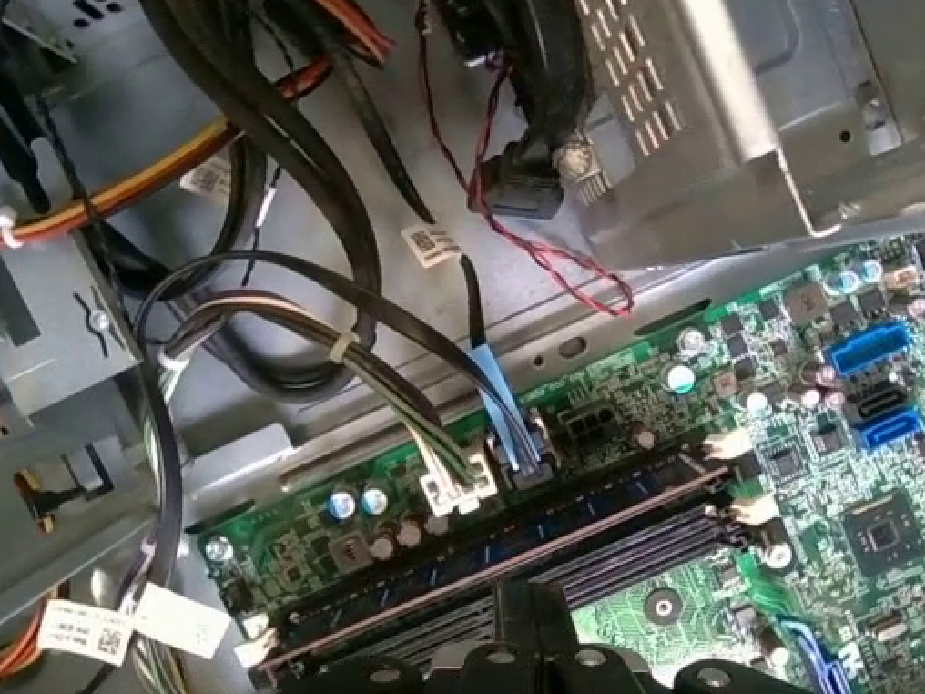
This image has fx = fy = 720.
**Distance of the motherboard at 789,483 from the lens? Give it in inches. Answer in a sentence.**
From the lens, the motherboard at 789,483 is about 8.7 in away.

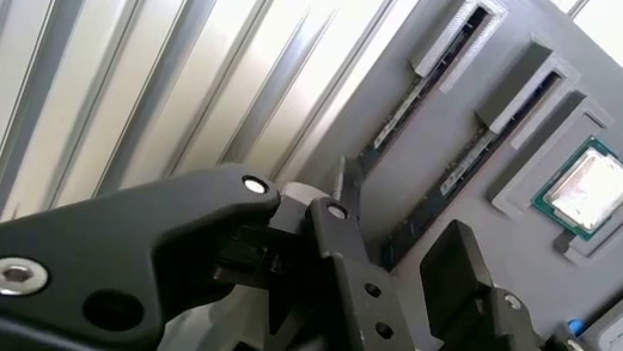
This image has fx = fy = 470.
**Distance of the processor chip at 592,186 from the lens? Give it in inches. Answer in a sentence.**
From the lens, the processor chip at 592,186 is about 8.0 in away.

